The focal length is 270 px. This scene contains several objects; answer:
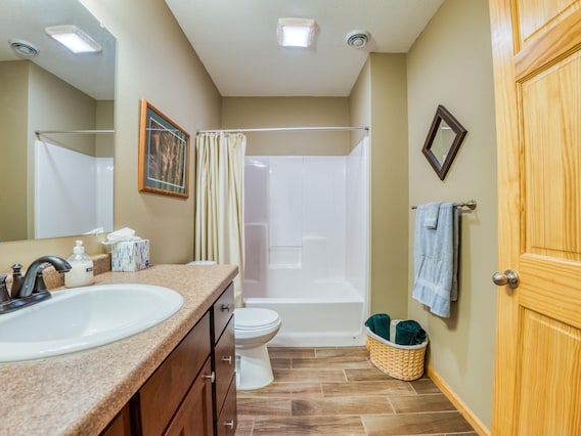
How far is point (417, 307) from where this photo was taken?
2.00 meters

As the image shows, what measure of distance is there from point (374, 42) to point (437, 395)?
2482 mm

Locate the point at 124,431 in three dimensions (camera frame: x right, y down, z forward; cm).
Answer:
(-29, 37, 47)

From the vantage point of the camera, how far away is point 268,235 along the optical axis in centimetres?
313

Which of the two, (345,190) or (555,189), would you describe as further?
(345,190)

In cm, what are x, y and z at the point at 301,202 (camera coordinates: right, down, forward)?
(13, -19, 313)

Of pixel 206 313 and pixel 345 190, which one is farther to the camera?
pixel 345 190

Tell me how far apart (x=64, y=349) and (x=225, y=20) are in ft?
6.75

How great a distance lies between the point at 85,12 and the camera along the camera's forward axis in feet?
3.45

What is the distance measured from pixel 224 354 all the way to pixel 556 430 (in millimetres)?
1102

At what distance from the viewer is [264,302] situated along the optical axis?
7.47 feet

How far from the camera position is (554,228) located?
775 millimetres

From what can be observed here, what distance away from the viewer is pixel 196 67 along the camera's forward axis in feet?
7.26

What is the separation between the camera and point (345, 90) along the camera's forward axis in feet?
9.31

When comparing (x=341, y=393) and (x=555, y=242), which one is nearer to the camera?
(x=555, y=242)

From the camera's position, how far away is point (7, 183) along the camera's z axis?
2.60ft

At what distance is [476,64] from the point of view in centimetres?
136

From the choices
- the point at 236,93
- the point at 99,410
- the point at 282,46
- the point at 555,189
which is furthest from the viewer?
the point at 236,93

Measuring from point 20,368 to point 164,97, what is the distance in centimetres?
160

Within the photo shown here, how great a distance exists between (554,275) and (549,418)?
0.42 meters

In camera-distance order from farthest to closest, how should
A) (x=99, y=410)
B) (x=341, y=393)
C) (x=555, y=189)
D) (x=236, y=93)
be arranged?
1. (x=236, y=93)
2. (x=341, y=393)
3. (x=555, y=189)
4. (x=99, y=410)

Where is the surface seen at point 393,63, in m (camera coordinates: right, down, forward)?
(0.84, -1.25, 2.16)

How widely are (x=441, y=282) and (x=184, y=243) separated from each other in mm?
1740
